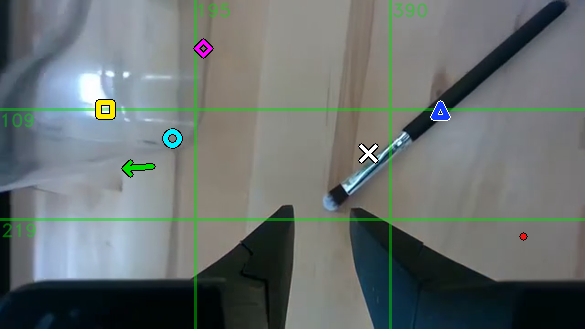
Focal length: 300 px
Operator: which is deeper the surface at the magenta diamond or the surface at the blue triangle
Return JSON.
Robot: {"answer": "surface at the magenta diamond"}
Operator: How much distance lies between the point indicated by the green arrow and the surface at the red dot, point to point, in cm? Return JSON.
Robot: {"answer_cm": 22.2}
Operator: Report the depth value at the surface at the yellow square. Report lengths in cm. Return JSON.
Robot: {"answer_cm": 18.5}
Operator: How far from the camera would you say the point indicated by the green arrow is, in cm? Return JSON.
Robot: {"answer_cm": 18.5}
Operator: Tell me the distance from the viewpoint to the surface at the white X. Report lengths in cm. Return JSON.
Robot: {"answer_cm": 14.9}
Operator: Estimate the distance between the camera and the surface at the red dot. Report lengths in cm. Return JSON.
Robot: {"answer_cm": 13.7}
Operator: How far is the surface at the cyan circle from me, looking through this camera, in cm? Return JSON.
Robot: {"answer_cm": 17.5}
